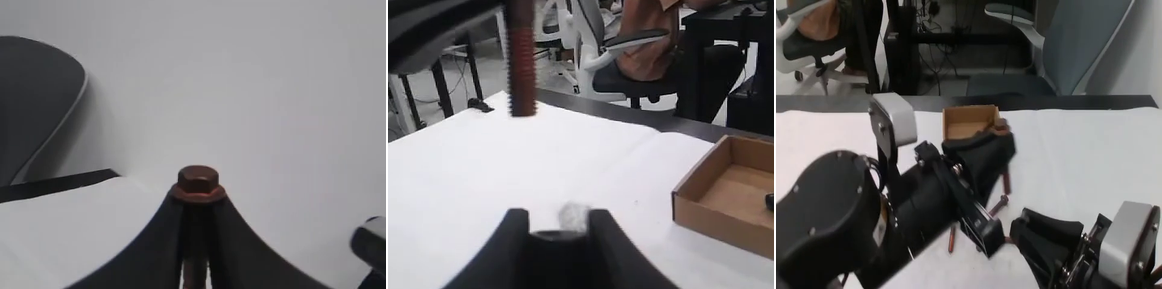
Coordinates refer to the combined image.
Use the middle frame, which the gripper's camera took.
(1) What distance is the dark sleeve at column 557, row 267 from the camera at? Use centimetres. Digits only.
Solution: 10.1
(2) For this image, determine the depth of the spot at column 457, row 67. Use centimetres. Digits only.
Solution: 350.2
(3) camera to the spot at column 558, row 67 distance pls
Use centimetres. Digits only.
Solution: 339.9
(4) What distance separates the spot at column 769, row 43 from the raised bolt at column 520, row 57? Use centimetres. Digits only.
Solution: 135.8
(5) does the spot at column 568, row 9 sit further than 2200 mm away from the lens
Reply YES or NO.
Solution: YES.
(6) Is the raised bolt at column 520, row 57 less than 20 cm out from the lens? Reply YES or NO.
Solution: YES.
